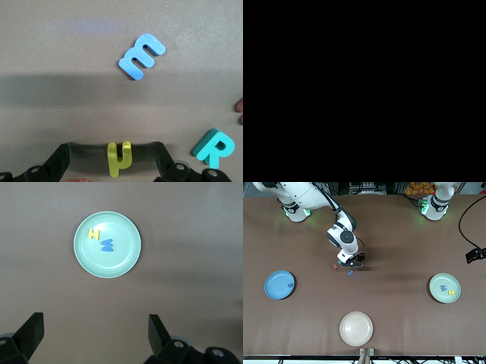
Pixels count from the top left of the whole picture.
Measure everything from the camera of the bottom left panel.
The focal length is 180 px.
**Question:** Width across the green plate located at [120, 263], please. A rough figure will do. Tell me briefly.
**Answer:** Around 8 inches, I'd say.

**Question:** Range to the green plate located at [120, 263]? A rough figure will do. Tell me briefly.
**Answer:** About 22 inches from the camera.

